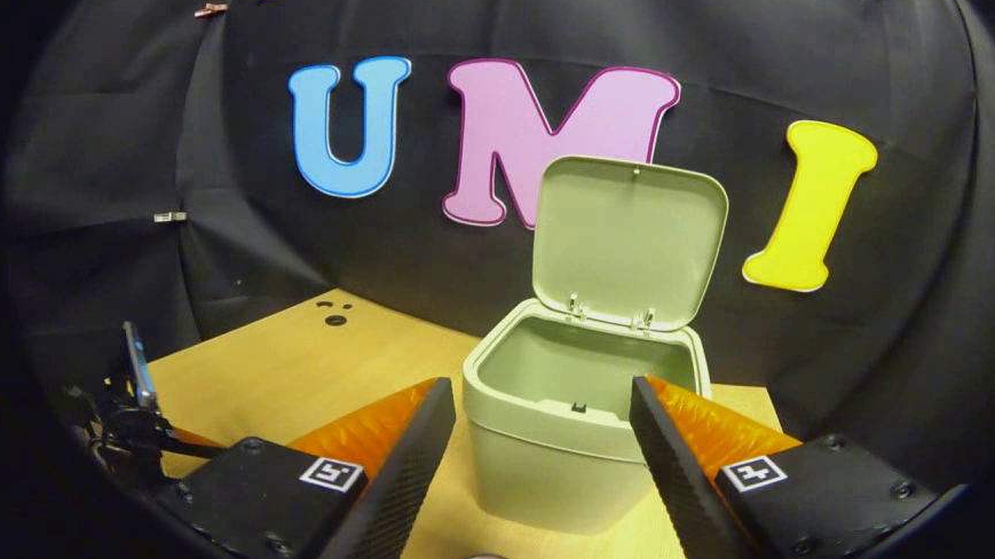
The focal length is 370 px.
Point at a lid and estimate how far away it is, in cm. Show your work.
Pixel: (630, 215)
Opposite edges: (536, 227), (716, 258)
Apparent span = sqrt((716 - 536)**2 + (258 - 227)**2) = 183 px
Real span ~ 18.7 cm
Distance = focal length * real span / apparent span = 370 * 18.7 / 183 = 37.8 cm
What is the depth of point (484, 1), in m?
0.473
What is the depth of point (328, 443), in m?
0.079
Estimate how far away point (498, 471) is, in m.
0.255
